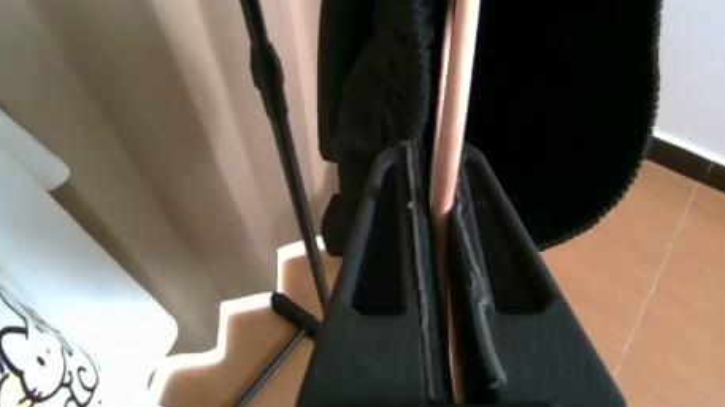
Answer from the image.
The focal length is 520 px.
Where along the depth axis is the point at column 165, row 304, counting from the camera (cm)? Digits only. 99.5
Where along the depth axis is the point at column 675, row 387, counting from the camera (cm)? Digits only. 109.4
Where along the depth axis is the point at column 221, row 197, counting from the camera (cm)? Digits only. 101.6
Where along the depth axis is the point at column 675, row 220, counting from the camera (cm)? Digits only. 136.6
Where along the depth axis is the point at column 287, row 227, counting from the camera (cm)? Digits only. 126.6
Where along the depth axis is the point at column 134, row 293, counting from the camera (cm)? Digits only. 80.4
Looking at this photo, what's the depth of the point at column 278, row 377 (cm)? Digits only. 118.0
